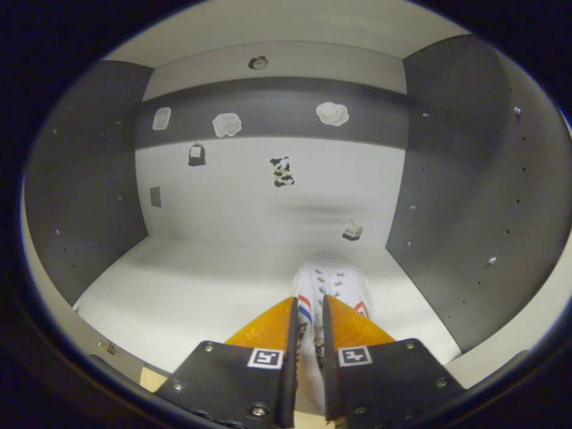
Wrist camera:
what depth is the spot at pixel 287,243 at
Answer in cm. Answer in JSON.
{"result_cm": 32.8}
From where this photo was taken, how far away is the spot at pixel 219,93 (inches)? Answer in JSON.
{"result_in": 9.3}
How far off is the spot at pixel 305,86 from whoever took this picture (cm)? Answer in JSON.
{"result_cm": 22.8}
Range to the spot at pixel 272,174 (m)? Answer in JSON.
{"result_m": 0.286}
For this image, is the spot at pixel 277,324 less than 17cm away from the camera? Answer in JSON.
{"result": true}
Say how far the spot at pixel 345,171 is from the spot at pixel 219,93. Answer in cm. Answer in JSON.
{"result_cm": 24.8}
